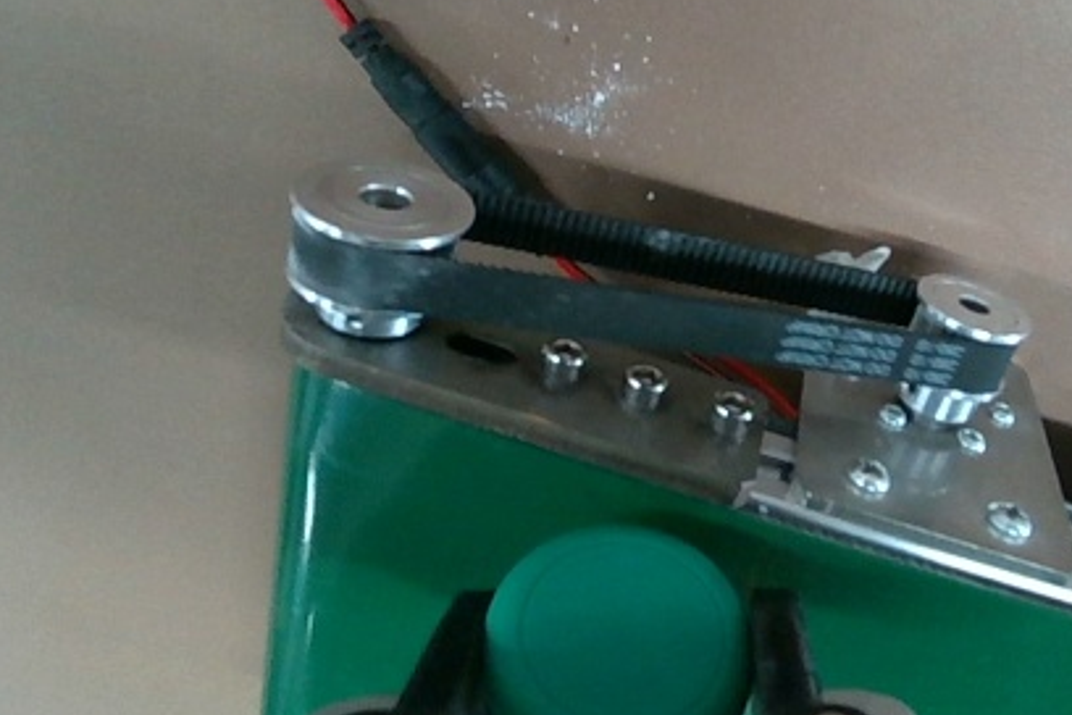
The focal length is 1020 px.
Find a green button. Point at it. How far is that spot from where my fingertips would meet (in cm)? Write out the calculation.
Where the fingertips would meet: pixel (628, 649), depth ≈ 16.4 cm
Green button: pixel (616, 632), depth ≈ 13.8 cm
Forward = object depth − fingertip depth = 13.8 − 16.4 = -2.6 cm
Right of the fingertips ≈ 0.0 cm
Down from the fingertips ≈ -1.2 cm
Distance = √(forward² + right² + down²) = √((-2.6)² + 0.0² + (-1.2)²) = 2.9 cm
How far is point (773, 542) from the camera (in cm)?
16.5
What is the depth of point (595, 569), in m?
0.145
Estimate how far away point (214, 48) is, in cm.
21.5
